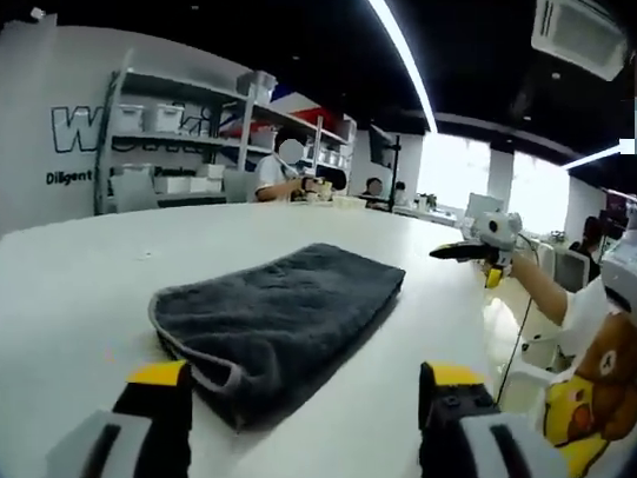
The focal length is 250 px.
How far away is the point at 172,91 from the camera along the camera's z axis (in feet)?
6.129

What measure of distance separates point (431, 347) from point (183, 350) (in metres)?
0.272

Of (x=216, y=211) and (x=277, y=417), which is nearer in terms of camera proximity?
(x=277, y=417)

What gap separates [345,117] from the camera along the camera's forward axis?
5082 mm

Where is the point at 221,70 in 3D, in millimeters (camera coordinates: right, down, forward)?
(-1304, -2330, 2620)

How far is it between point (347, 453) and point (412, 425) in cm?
6.3

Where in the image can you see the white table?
(52, 286)

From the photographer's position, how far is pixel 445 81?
3.122 m

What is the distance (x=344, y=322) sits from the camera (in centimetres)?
25.0

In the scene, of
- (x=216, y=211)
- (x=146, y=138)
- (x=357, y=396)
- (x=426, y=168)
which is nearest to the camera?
(x=357, y=396)

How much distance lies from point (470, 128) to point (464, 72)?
2.387m

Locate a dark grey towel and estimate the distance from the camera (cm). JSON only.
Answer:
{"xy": [271, 320], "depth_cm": 22.9}

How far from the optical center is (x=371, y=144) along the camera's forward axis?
2075 mm

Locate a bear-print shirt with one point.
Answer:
[602,404]

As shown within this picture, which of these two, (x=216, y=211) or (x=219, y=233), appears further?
(x=216, y=211)

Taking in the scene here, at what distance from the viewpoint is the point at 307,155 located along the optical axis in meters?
4.053

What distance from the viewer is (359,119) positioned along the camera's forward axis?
544.0cm

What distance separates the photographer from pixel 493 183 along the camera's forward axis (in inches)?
183.44

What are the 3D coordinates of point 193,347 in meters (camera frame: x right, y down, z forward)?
(-0.099, 0.085, 0.165)

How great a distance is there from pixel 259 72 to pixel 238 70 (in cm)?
67.1
